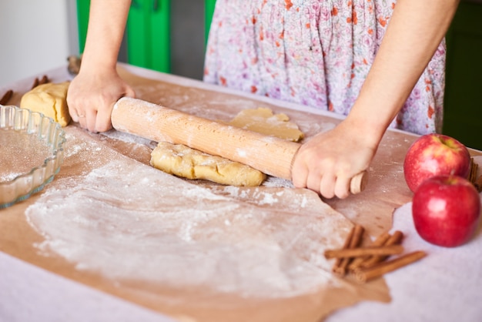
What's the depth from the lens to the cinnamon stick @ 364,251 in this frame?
871 mm

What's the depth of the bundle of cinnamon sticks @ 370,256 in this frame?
878 mm

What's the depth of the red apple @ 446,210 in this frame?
888 mm

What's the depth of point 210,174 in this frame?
1026 mm

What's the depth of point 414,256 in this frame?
885 mm

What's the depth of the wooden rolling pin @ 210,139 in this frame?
1056 mm

